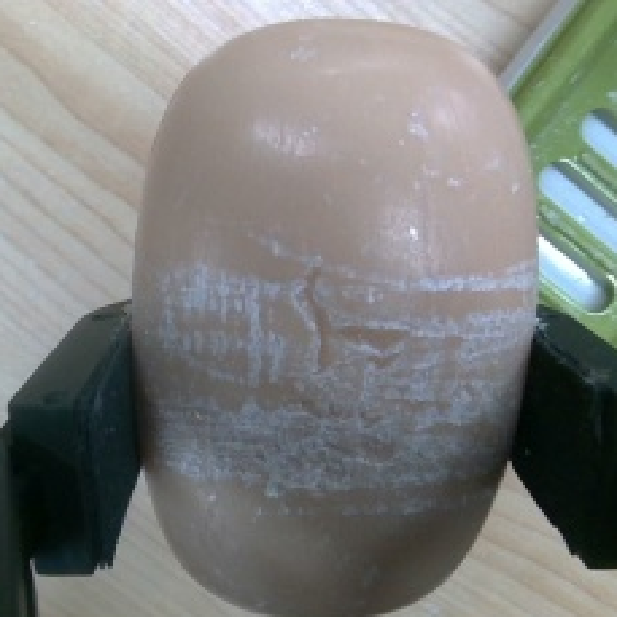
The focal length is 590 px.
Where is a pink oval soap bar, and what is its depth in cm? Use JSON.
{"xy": [338, 262], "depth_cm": 7.0}
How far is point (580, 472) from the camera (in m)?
0.076
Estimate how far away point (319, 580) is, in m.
0.082
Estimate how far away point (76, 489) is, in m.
0.069
